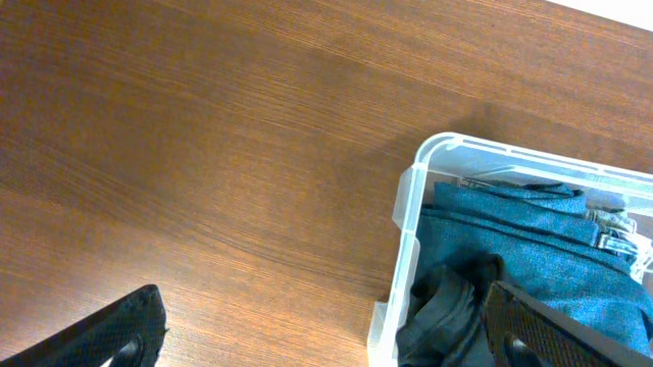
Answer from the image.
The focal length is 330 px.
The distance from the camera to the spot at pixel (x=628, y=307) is 0.31 metres.
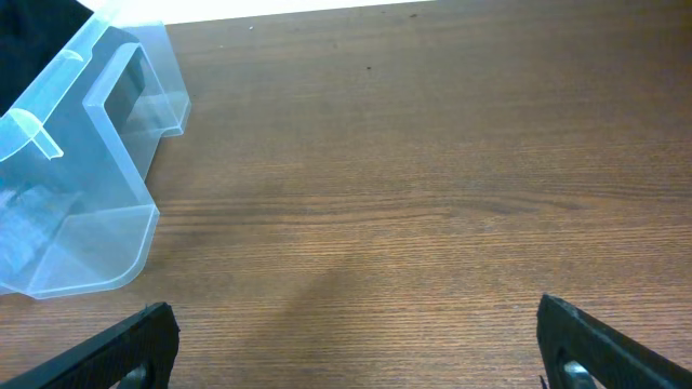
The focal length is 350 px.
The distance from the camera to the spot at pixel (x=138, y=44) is 0.29 metres.
